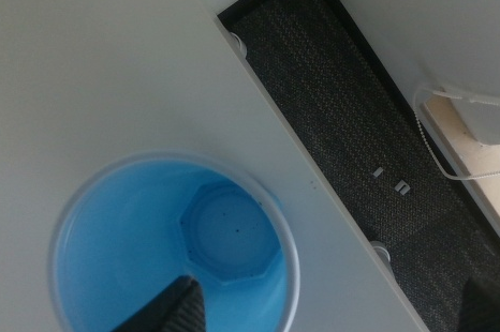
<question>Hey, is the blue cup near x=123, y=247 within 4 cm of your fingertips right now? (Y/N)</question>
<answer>N.</answer>
